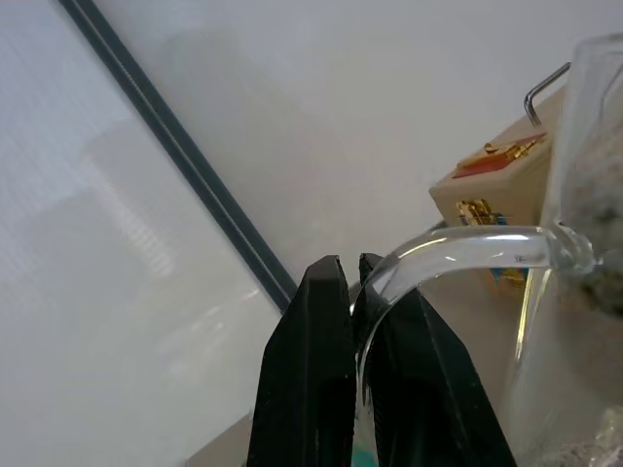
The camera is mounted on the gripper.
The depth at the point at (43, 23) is 0.605m.
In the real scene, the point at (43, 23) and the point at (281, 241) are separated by 0.522m, point to point.
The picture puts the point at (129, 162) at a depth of 0.637m.
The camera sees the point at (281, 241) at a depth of 0.693m.
